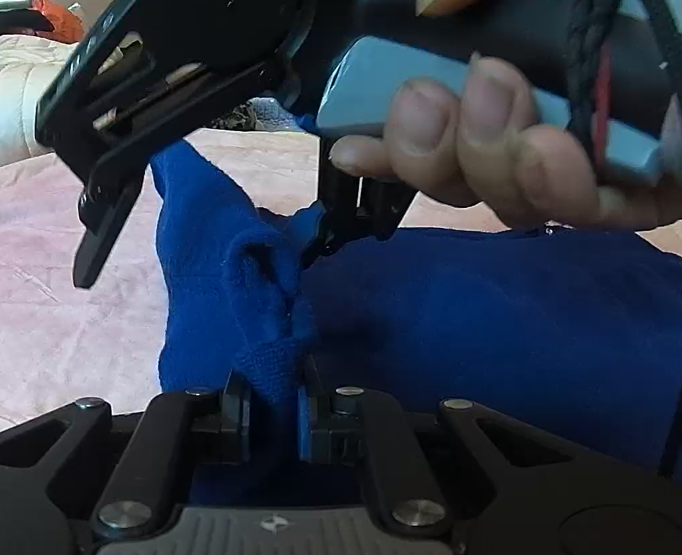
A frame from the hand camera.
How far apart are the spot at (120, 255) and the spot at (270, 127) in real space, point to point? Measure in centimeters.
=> 59.9 cm
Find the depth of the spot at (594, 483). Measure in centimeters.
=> 6.5 cm
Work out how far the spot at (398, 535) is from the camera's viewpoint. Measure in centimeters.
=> 6.1 cm
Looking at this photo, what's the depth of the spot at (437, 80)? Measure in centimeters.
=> 10.3 cm
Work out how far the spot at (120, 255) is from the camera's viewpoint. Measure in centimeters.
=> 32.1 cm
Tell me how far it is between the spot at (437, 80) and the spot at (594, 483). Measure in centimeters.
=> 8.5 cm
